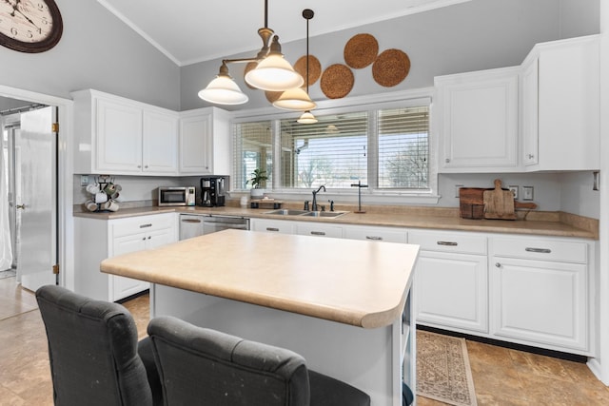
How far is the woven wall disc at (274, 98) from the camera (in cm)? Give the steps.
Edge pixels: (264, 92), (283, 92)
Actual span: about 22.6 cm
Span in pixels = 283 - 264 = 19 px
Focal length: about 320 px
Depth = focal length * actual span / span in pixels = 320 * 22.6 / 19 = 380.6 cm
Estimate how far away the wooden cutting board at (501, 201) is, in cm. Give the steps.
Edge pixels: (498, 178), (498, 219)
Actual span: about 35.5 cm
Span in pixels = 219 - 178 = 41 px
Depth = focal length * actual span / span in pixels = 320 * 35.5 / 41 = 277.1 cm
